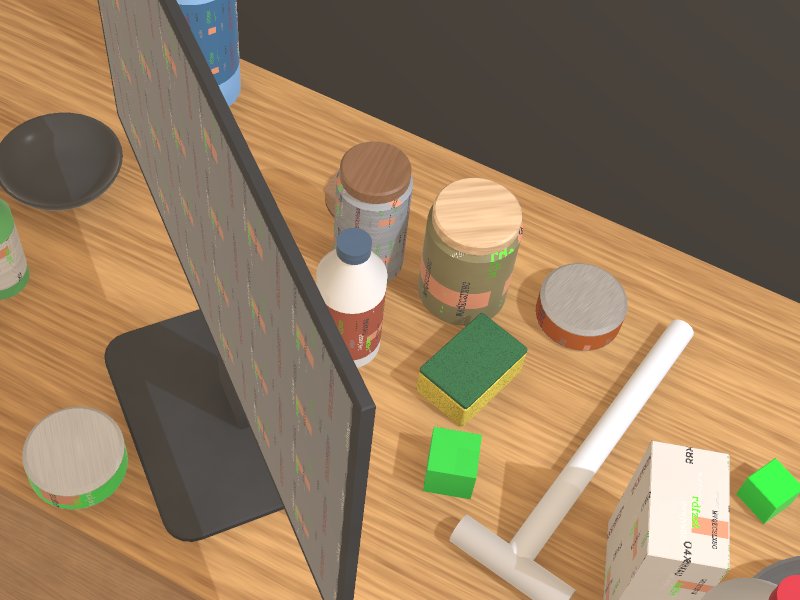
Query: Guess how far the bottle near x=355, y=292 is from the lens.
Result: 40.4 inches
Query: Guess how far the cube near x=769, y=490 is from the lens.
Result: 40.9 inches
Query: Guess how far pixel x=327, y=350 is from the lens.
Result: 23.7 inches
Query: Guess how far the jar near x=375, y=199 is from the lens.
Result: 41.8 inches
